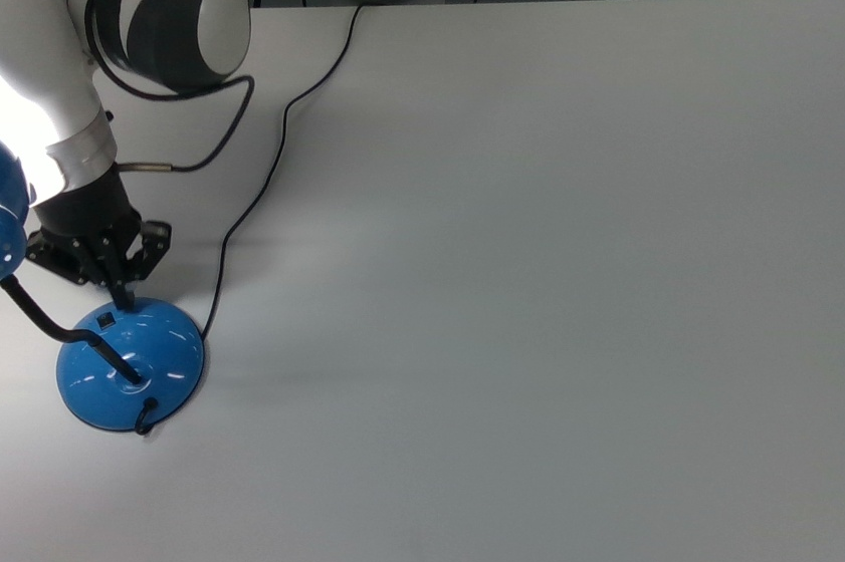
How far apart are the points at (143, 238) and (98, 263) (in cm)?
5.4
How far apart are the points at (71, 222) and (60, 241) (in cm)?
5.8
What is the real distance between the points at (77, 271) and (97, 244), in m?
0.052
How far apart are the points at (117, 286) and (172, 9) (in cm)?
30.0
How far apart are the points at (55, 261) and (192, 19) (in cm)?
28.9
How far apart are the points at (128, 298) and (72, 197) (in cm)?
15.8
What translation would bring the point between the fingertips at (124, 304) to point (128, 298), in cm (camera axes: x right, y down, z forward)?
1.0, -0.5, -1.6
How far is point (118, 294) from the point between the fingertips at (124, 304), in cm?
2.9
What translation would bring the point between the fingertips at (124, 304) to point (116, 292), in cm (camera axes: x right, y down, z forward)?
0.4, -1.0, -3.0
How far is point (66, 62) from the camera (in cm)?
63.7
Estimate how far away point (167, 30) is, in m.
0.631
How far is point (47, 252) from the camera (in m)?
0.796
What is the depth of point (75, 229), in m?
0.740
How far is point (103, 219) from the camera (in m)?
0.747
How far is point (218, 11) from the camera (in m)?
0.645
